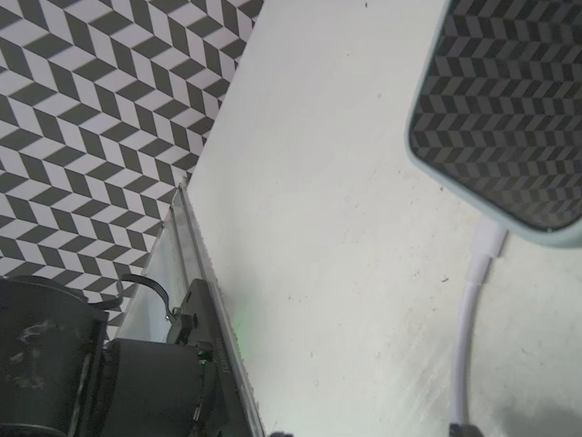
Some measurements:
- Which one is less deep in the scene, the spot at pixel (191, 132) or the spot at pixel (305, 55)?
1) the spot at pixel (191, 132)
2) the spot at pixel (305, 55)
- 2)
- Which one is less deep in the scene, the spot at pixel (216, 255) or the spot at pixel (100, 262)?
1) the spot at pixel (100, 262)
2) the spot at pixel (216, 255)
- 2)
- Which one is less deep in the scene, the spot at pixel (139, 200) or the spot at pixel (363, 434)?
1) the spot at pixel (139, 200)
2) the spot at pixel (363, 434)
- 2)
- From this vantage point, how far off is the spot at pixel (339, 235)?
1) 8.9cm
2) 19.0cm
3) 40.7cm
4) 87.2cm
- 2)
